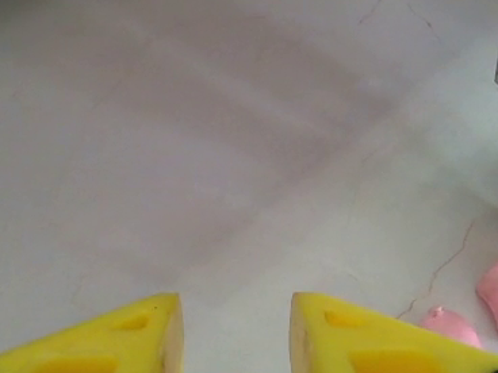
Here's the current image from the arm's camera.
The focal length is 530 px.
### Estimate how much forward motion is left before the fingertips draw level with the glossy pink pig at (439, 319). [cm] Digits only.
11.0

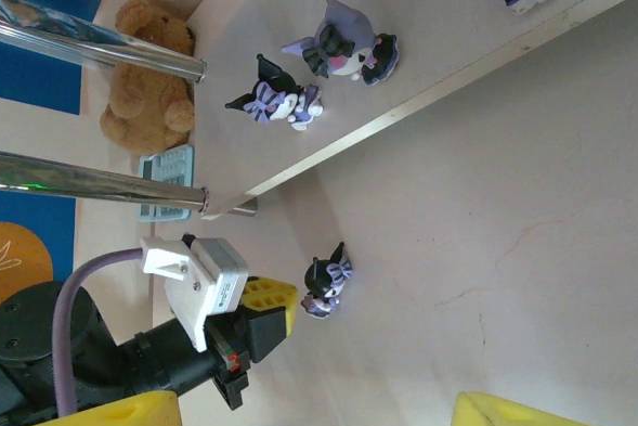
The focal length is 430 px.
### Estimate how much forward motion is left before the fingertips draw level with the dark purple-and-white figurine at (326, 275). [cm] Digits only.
24.9

